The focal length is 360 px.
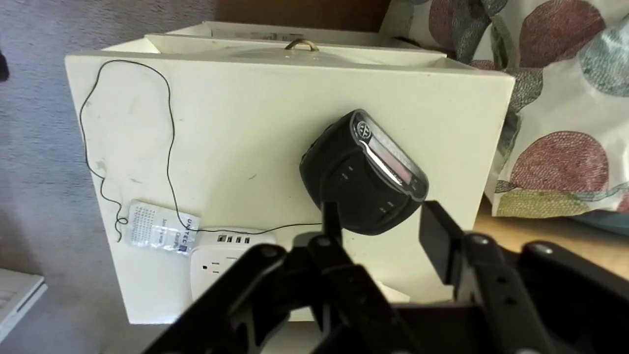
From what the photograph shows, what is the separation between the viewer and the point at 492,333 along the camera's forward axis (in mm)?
78

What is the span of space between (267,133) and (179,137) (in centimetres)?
9.4

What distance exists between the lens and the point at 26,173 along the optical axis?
1111 millimetres

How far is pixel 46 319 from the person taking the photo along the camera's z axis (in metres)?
1.353

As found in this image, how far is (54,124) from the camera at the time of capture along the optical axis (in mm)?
1053

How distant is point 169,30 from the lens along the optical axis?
3.181ft

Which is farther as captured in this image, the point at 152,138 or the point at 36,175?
the point at 36,175

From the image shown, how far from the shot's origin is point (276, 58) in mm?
403

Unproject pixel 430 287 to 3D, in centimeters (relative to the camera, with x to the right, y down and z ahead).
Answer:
(16.1, 15.3, 51.1)

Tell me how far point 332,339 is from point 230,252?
0.342m

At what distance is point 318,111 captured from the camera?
384mm

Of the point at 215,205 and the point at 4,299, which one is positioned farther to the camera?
the point at 4,299

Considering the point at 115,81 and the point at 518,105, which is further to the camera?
the point at 518,105

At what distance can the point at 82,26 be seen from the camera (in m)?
0.957

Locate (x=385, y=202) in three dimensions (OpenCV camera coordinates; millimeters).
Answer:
(73, 25, 381)

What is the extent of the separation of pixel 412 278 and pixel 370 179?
20.7 centimetres

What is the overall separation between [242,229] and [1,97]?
1.026 m

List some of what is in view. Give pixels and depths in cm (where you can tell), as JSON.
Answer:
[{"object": "white outlet box", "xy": [216, 260], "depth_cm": 41.2}, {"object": "white nightstand", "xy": [246, 117], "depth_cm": 38.2}, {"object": "thin looping cable", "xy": [173, 133]}, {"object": "radio", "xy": [364, 182], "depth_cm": 36.9}]
